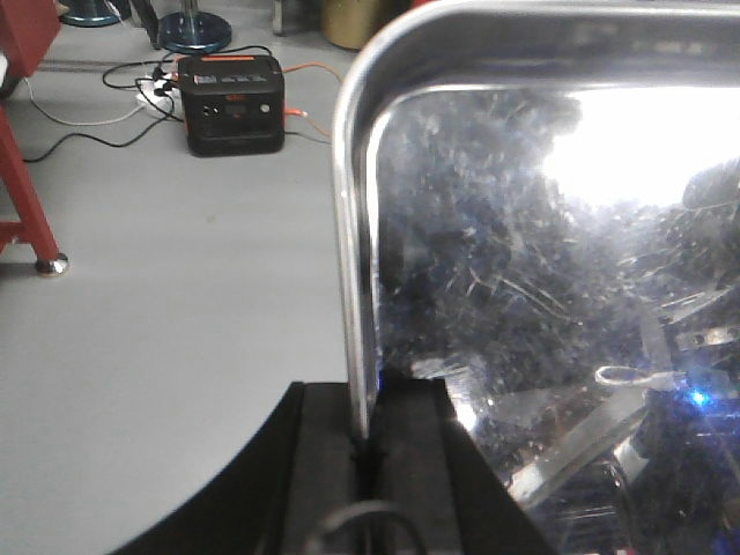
Would you say the surface at 167,207 or the surface at 649,367 is farther from the camera?
Answer: the surface at 167,207
From the camera, how far is the surface at 165,424, in m?
Answer: 1.25 m
Tell me the distance from the camera to the surface at 230,342. (in m)
Answer: 1.43 m
Compared with the surface at 631,61, is the surface at 120,249 farther from the camera?
Answer: yes
How far do you reckon the surface at 230,342 is from the surface at 165,424, in m?
Answer: 0.25 m
What's the depth of the surface at 271,143 in this frame, in m?
Answer: 2.17 m
Please determine how far apart the surface at 120,249 and the surface at 167,207 are. (in m)
Answer: 0.19 m
